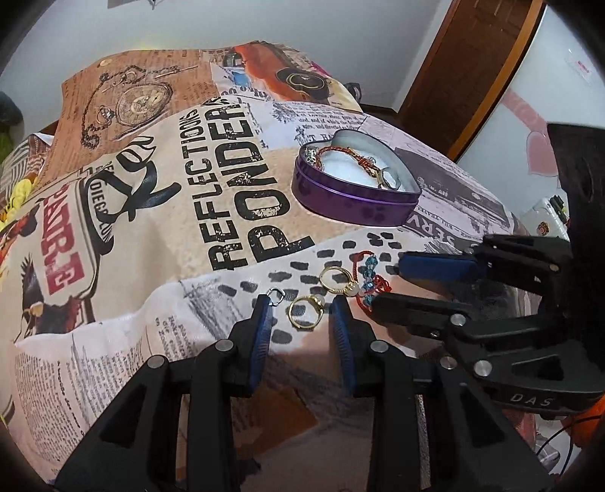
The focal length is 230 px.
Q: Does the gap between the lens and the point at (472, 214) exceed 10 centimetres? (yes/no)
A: yes
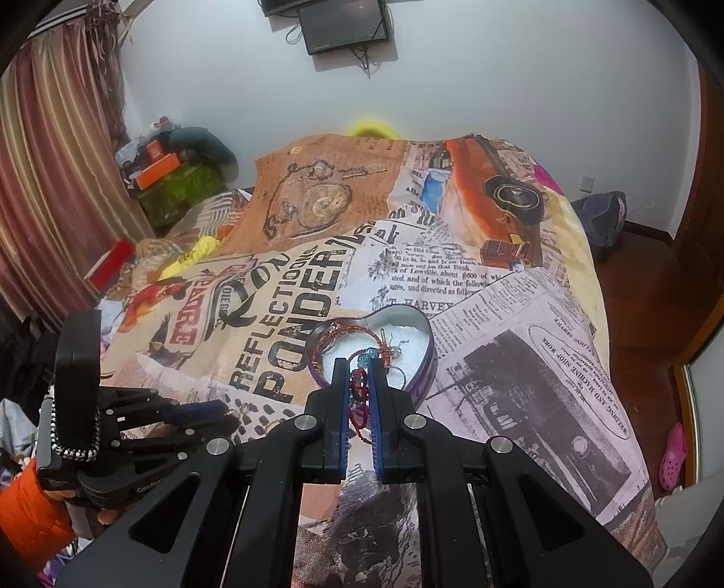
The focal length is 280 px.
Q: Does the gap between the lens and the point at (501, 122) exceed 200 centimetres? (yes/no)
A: no
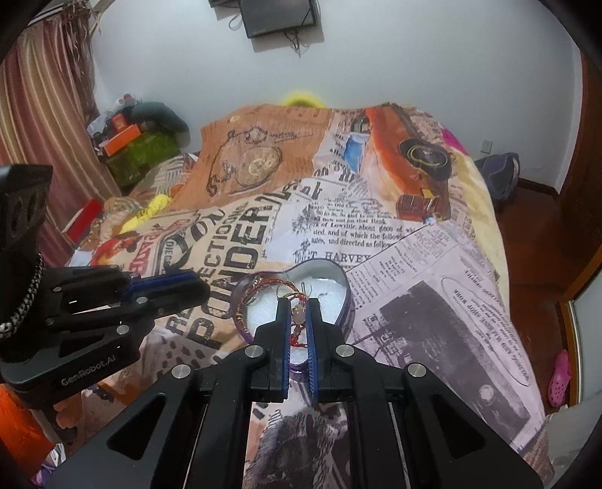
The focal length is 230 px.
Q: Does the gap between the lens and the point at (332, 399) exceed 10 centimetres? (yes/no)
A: no
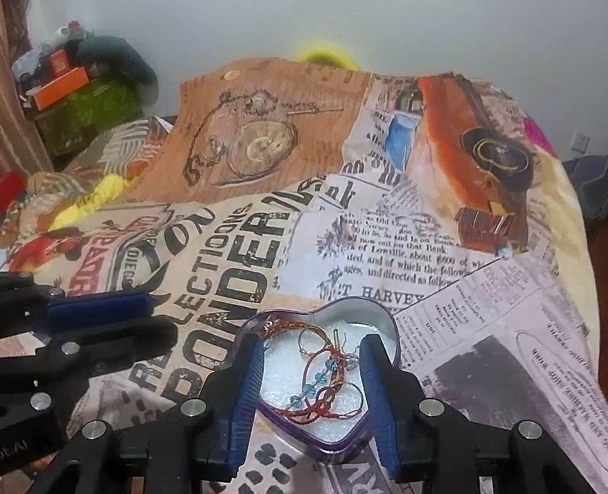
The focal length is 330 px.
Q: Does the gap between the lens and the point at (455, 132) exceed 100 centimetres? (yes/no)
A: no
